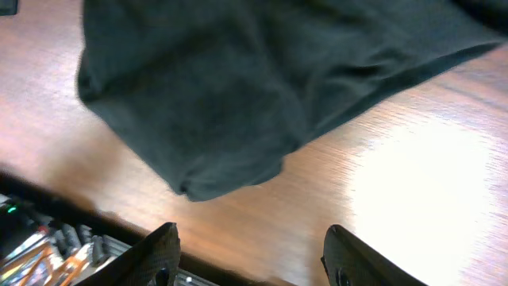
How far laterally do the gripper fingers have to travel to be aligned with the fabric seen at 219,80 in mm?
Looks like 24 millimetres to the left.
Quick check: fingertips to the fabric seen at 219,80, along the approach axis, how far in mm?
Looks like 119 millimetres.
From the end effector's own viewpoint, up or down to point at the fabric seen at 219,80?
Head up to aim at the fabric seen at 219,80.
